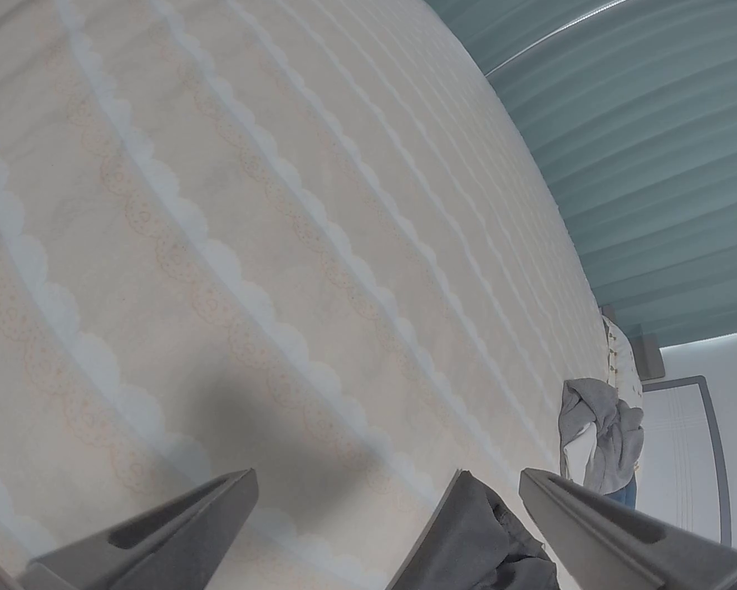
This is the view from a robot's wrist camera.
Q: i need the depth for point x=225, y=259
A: 14.7 cm.
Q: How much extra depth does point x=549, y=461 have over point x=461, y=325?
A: 6.5 cm.
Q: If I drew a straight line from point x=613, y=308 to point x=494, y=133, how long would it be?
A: 136.6 cm.
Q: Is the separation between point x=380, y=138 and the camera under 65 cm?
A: Yes.
